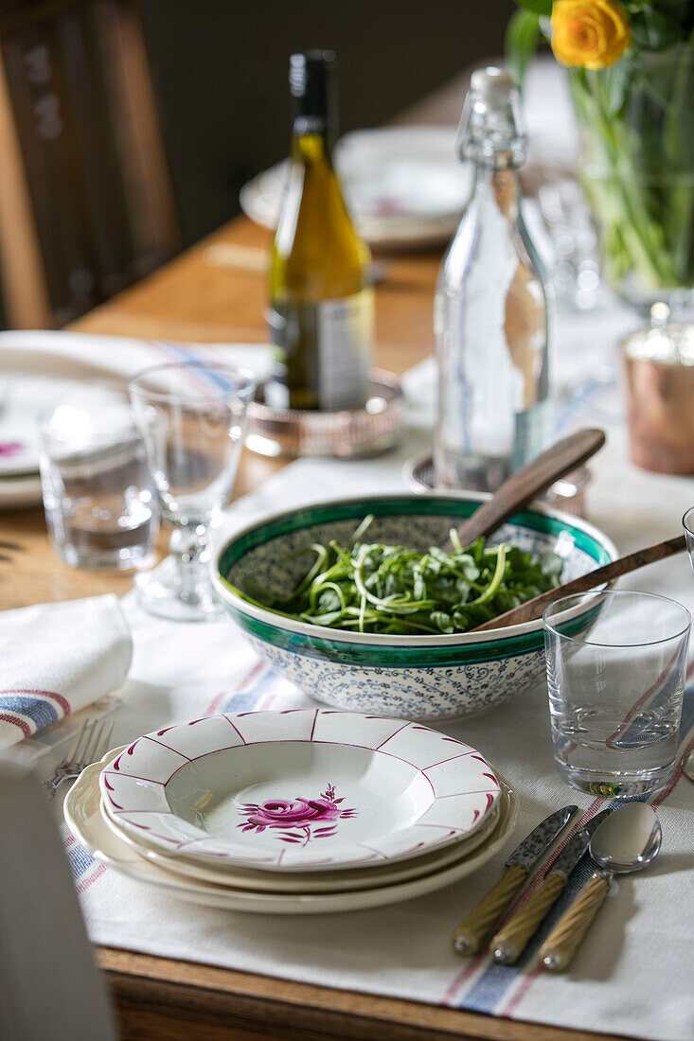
**Question:** narrower than 6 cm, the glass swing-top bottle at (490,308)? (Y/N)
**Answer:** N

**Question:** What's the actual width across the tumbler in background at (616,688)? (in centimetres)
**Answer:** approx. 7.8 cm

**Question:** how long is the white dinner plate at (249,901)
(in centimetres)
**Answer:** approx. 21.5 cm

**Question:** How long is the glass swing-top bottle at (490,308) in reality? (in centimetres)
**Answer:** approx. 32.4 cm

